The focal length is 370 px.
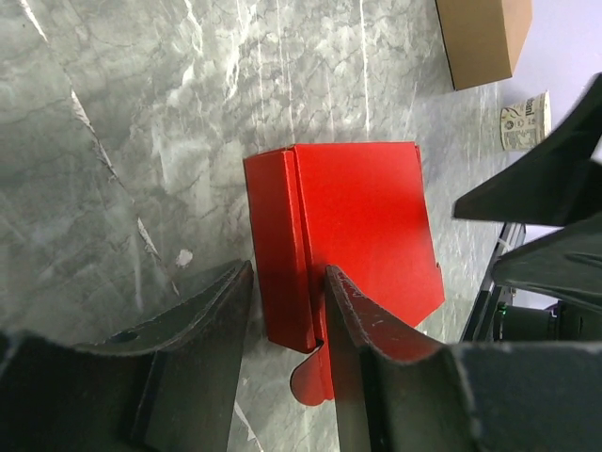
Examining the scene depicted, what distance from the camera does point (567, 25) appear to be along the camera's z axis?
0.51 m

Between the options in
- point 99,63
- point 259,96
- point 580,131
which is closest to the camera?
point 99,63

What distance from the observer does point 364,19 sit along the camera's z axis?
230 mm

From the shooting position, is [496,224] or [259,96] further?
[496,224]

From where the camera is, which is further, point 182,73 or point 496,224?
point 496,224

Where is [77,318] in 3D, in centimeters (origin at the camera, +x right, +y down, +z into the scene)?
(-6.4, 2.6, 10.5)

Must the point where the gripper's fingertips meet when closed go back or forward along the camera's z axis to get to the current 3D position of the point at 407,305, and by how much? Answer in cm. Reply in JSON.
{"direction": "forward", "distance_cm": 5.1}

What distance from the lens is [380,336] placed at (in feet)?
0.25

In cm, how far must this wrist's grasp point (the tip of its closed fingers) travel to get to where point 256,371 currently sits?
4.8

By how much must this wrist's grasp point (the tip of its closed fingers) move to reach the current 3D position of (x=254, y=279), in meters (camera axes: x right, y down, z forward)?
(-0.014, 0.004, 0.010)

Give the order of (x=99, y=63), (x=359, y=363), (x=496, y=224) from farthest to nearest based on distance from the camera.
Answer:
(x=496, y=224) → (x=99, y=63) → (x=359, y=363)

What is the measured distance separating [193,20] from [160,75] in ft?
0.09

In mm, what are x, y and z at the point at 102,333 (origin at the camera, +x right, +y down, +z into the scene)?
(-60, 32, 110)

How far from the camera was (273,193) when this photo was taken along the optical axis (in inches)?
5.67

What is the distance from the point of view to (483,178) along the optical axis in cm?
46.3

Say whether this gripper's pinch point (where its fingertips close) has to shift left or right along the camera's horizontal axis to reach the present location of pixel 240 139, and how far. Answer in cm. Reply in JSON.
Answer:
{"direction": "left", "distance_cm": 1.9}

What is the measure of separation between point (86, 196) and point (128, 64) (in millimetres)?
44

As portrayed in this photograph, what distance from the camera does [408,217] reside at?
0.21 metres

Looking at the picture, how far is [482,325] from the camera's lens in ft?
1.46

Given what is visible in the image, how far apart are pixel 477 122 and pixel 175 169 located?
414 millimetres

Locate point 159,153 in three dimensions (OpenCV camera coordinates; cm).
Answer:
(-4.7, -2.5, 12.4)

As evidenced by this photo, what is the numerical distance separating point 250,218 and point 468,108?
1.169ft

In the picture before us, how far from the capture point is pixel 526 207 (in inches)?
9.69

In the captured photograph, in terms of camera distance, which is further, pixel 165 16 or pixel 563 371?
pixel 165 16

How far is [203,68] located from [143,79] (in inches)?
1.03

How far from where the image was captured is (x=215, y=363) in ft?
0.31
